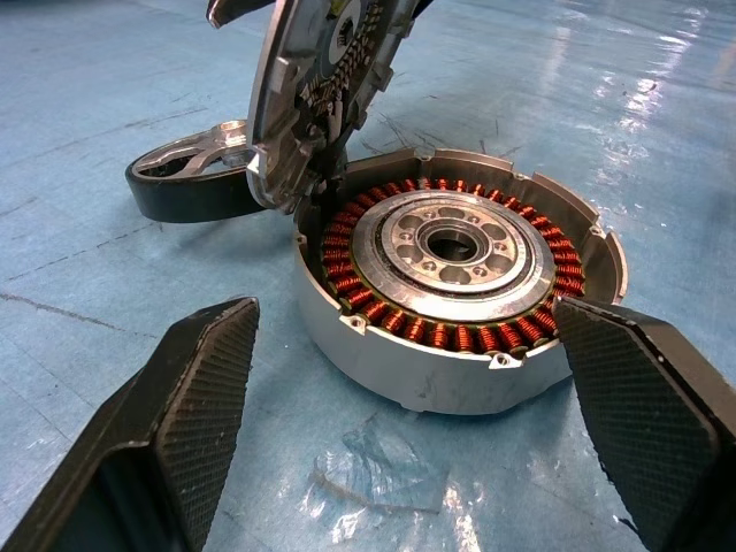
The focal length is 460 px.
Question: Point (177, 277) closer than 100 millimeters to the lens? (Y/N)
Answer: N

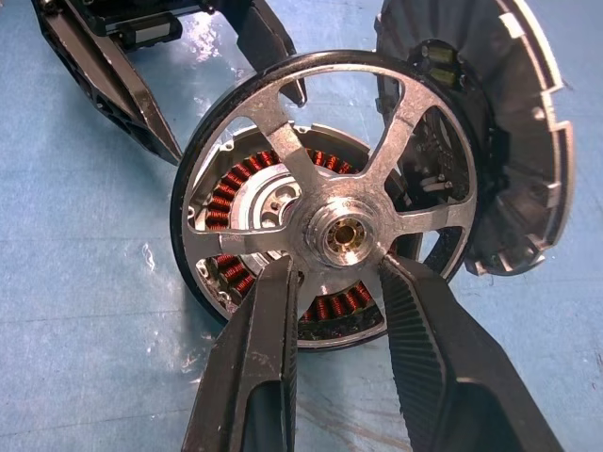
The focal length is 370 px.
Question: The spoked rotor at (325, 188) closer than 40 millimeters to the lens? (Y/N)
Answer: N

